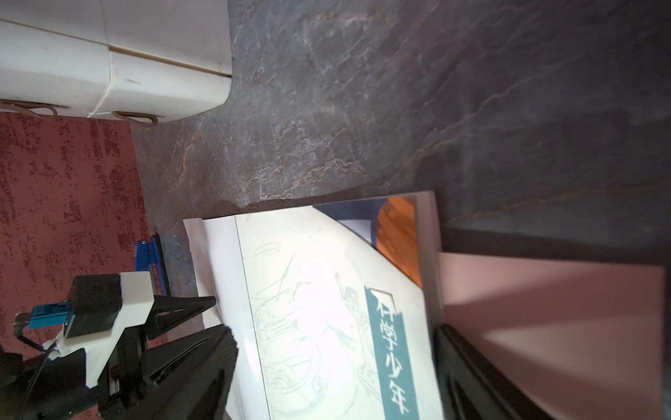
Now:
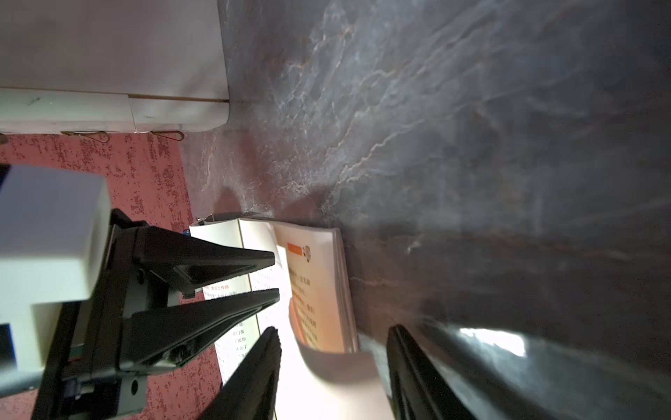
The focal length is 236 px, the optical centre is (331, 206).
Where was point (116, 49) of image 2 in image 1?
out of view
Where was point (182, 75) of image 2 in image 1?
[180, 36]
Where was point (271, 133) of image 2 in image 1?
[302, 106]
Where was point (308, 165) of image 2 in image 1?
[366, 136]
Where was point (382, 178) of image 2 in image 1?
[500, 135]
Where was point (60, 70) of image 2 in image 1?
out of view
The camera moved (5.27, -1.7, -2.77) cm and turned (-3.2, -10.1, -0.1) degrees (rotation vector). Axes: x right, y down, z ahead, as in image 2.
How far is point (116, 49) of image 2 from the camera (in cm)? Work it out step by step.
In image 1: out of view, so can't triangulate
Depth ≈ 17.9 cm
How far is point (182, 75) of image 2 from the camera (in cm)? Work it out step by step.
In image 1: (180, 36)
Lens distortion: small, but non-square pixels can throw off triangulation
Depth ≈ 20.7 cm
